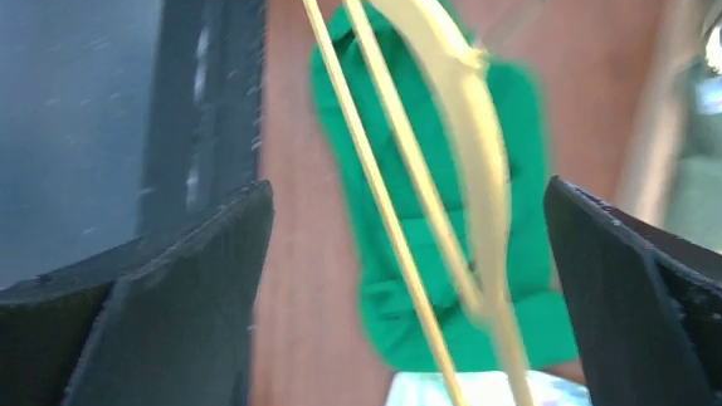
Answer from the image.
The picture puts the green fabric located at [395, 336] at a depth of 428 millimetres.
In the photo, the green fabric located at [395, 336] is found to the left of the gripper.
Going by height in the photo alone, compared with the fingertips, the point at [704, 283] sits lower.
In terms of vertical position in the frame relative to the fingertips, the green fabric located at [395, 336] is further down.
